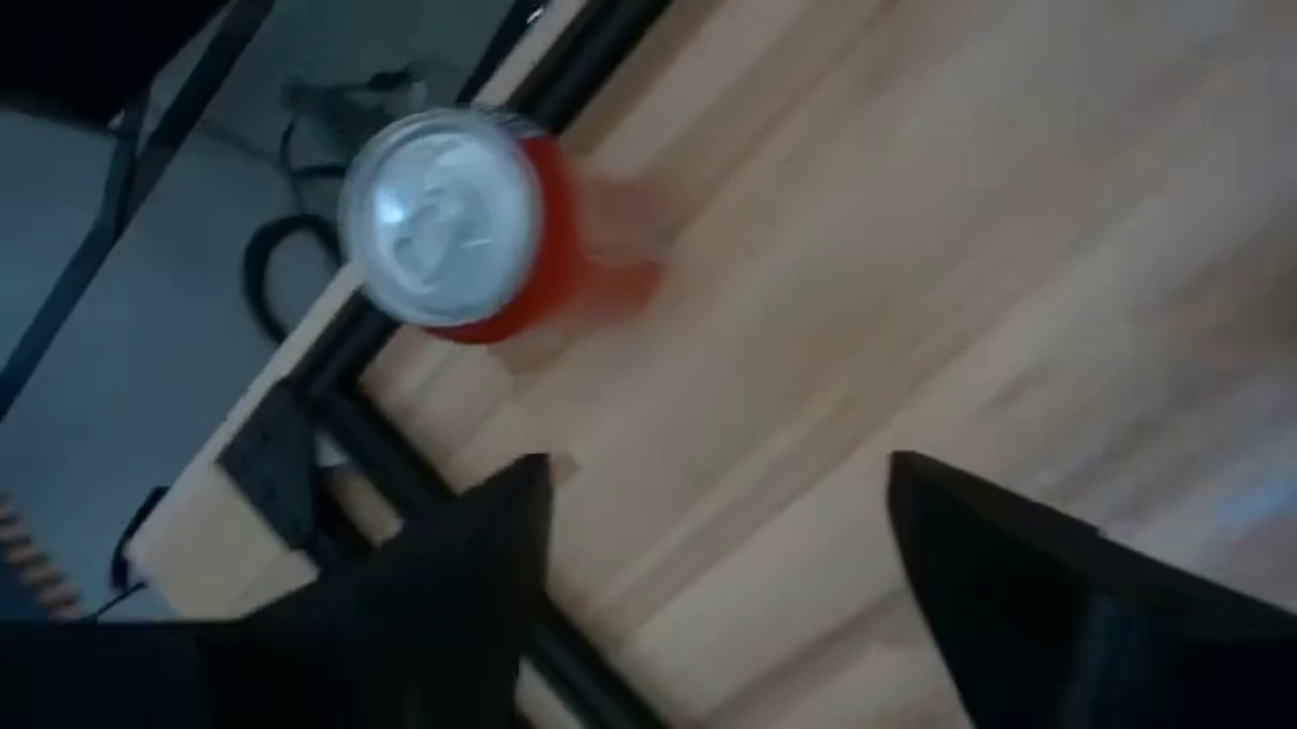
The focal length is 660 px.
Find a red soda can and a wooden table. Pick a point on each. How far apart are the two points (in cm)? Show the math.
Red soda can: at (461, 229), depth ≈ 16.6 cm
Wooden table: at (973, 241), depth ≈ 24.7 cm
Gap in the image plane ≈ 17.0 cm
Depth gap = 24.7 - 16.6 = 8.1 cm
Distance = √(gap in the image plane² + depth gap²) = √(17.0² + 8.1²) = 18.8 cm
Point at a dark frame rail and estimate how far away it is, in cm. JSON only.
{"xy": [406, 456], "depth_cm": 30.5}
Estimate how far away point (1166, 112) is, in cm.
22.8
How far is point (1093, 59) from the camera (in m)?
0.231
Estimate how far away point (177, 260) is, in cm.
138.6
